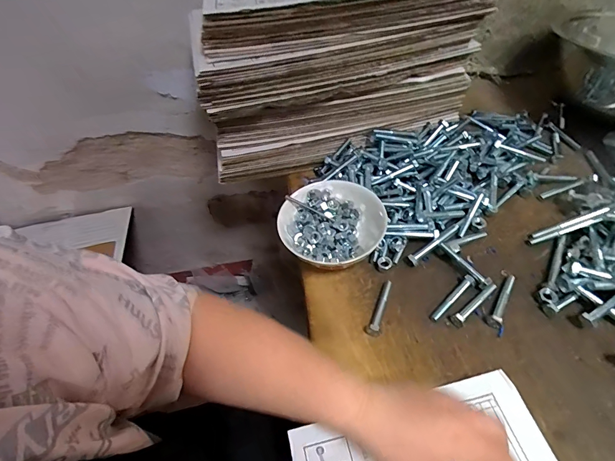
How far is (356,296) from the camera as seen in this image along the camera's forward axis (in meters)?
0.429

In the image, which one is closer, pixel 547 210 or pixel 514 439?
pixel 514 439

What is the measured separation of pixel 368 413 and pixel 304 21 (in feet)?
1.433

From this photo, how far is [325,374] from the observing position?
10.68 inches

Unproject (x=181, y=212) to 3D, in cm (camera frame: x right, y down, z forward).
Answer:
(-34.1, -4.8, 95.1)

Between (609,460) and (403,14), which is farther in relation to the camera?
(403,14)

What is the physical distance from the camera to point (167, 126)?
759mm

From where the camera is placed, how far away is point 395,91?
0.518m

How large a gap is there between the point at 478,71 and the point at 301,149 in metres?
0.451

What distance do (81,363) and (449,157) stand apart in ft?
1.614

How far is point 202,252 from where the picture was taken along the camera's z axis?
1080 millimetres

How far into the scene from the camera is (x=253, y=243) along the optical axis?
103.3 centimetres

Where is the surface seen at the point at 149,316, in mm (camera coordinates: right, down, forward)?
(-113, 62, 251)

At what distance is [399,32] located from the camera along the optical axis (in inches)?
18.31

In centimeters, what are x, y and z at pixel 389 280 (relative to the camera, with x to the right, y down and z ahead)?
(10.1, 6.2, 43.3)

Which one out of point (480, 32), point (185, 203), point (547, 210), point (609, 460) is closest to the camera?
point (609, 460)

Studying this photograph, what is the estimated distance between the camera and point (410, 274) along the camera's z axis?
0.443 metres

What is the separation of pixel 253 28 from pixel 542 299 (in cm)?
46.7

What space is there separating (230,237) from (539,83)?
2.694ft

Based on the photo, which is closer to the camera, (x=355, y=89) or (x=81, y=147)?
(x=355, y=89)

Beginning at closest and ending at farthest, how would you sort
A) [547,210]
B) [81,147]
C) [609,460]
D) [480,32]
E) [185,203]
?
1. [609,460]
2. [547,210]
3. [480,32]
4. [81,147]
5. [185,203]

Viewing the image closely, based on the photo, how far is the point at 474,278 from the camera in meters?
0.417

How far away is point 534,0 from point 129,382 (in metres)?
0.859
